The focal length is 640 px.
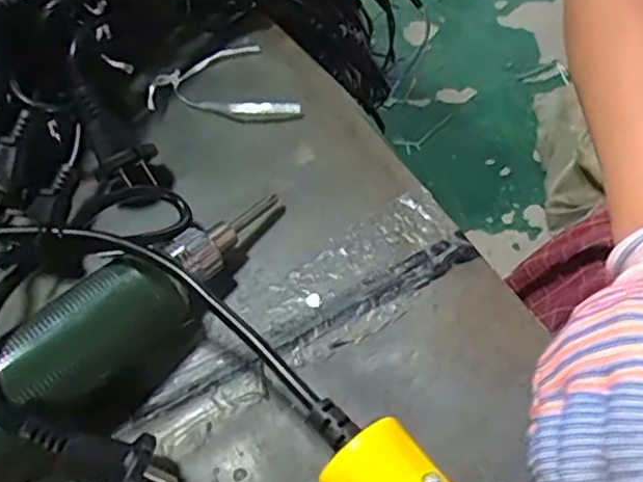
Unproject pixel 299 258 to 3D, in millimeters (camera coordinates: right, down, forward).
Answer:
(-10, 9, 317)

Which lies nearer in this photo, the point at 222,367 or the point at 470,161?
the point at 222,367

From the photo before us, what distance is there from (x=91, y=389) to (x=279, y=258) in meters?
0.103

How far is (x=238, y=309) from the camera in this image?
12.05 inches

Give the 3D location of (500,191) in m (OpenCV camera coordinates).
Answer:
(0.367, -0.100, 1.294)

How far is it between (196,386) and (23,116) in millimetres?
168

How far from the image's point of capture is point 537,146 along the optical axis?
131.2cm

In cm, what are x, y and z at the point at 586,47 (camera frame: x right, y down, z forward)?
(13.9, -10.1, 33.3)

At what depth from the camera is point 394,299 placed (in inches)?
11.64

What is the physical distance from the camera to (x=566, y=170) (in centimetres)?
111.0

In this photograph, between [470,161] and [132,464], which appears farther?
[470,161]

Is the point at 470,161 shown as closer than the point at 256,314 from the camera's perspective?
No

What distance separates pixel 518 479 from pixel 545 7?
1.546m

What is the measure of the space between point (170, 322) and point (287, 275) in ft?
0.190

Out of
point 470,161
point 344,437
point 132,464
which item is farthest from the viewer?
point 470,161

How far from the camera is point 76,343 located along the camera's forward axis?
26.6 centimetres

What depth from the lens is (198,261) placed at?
0.973 feet

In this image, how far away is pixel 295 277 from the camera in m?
0.310

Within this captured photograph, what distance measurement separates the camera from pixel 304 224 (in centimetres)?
33.1

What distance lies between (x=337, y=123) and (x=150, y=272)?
0.141 metres

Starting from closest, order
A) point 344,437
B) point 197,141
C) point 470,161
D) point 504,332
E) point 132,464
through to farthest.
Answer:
point 344,437 < point 132,464 < point 504,332 < point 197,141 < point 470,161

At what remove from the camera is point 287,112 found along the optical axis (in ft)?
1.228

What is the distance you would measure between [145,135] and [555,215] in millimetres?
871
